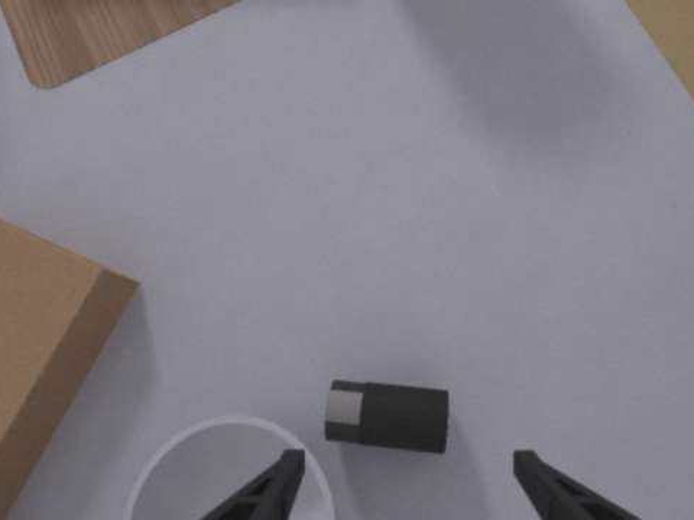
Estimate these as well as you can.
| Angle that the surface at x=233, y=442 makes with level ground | 45° |
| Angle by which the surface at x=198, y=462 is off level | 43° |
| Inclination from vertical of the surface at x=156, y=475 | 22° |
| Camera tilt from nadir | 17° |
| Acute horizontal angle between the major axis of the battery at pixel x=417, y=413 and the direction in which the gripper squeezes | 5° |
